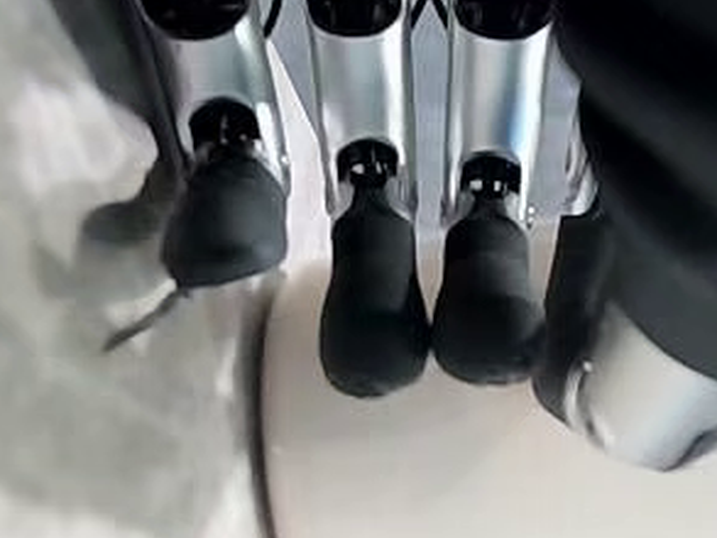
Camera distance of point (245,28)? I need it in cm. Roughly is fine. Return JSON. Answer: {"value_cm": 12}
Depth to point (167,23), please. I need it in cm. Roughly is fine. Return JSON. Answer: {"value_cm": 12}
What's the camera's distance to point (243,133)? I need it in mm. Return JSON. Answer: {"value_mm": 132}
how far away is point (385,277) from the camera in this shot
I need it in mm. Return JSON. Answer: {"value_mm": 129}
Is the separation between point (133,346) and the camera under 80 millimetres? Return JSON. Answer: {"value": false}
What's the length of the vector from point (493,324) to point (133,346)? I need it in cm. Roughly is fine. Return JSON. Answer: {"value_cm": 6}
